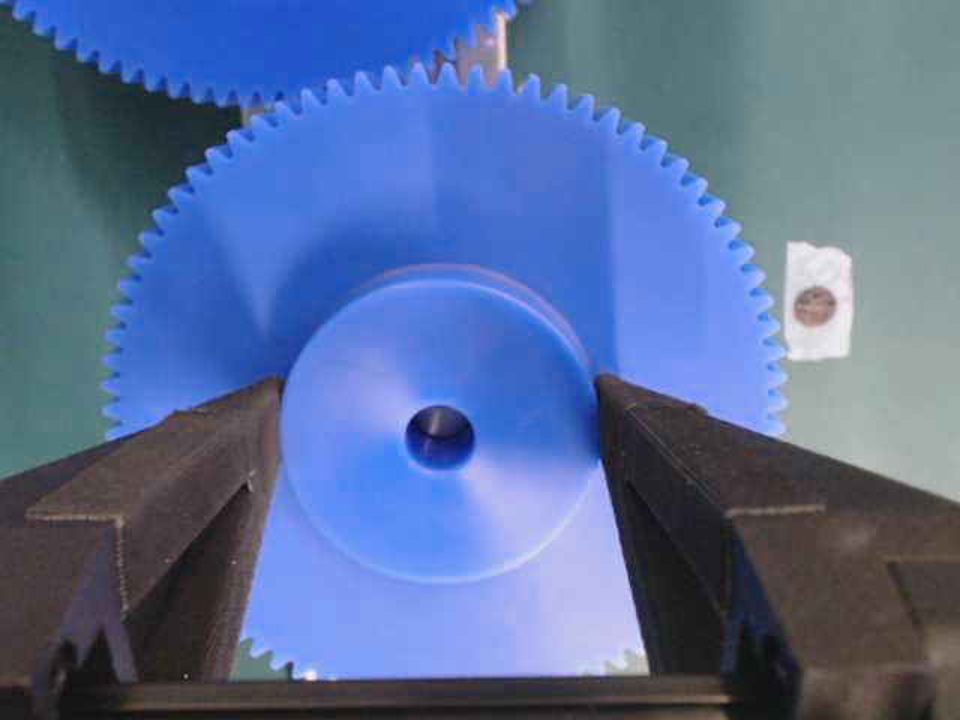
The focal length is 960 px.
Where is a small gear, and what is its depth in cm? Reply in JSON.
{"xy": [440, 434], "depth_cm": 16.6}
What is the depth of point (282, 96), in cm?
20.2
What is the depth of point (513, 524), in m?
0.160
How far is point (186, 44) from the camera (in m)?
0.201
